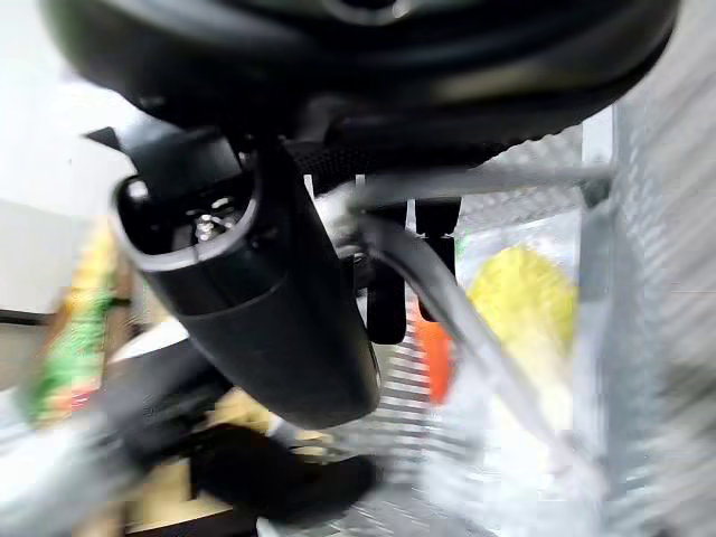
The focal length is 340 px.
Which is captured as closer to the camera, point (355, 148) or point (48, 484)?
point (355, 148)

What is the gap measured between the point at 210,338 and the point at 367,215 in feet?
0.19

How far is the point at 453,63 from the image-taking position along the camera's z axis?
45 mm

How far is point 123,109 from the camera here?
50 mm

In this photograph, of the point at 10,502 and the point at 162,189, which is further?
the point at 10,502

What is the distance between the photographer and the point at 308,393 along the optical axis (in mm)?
80

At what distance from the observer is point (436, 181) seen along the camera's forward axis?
9.7cm

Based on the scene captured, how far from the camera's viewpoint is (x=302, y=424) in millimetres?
92

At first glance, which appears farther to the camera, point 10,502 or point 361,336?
point 10,502

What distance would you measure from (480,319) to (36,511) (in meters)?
0.18

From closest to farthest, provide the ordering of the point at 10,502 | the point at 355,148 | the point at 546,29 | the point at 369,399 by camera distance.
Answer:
the point at 546,29 → the point at 355,148 → the point at 369,399 → the point at 10,502

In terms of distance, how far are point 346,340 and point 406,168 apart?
0.156ft

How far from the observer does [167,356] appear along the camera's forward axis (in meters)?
0.15

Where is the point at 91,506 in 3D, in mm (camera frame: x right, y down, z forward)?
(-109, 93, 136)

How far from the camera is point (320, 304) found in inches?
2.56

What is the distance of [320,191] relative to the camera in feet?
0.33

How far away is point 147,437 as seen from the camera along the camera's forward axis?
14.5cm

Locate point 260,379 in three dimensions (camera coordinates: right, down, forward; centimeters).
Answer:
(-2.1, 2.2, 7.3)

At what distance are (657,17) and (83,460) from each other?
0.692 ft

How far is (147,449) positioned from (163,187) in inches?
5.47

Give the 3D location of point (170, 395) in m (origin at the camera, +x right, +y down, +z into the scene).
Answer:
(-0.082, 0.051, 0.148)

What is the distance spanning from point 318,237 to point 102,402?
0.15 m

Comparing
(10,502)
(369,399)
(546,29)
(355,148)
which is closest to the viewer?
(546,29)
